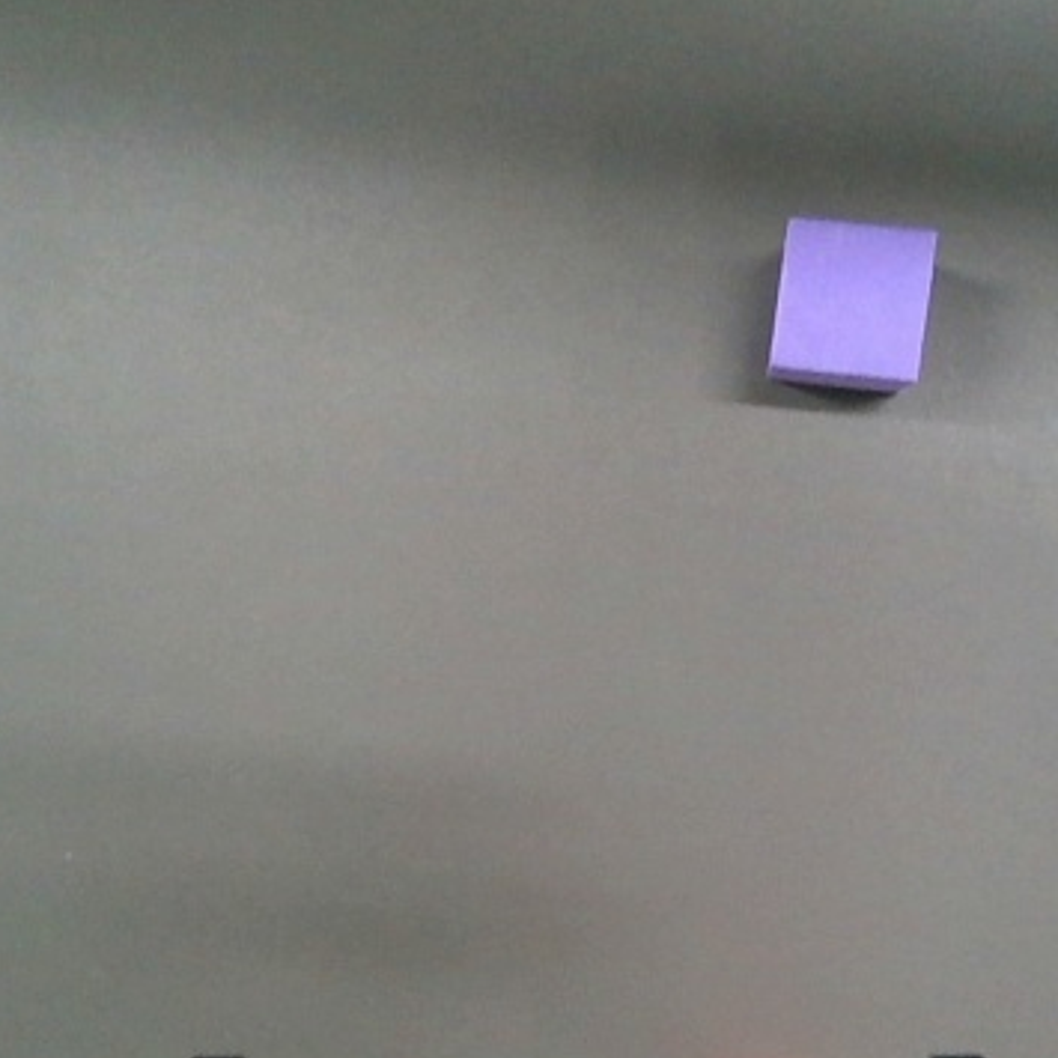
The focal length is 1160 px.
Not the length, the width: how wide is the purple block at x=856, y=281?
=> roughly 2.3 in
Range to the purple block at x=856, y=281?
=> Maybe 18.5 in.
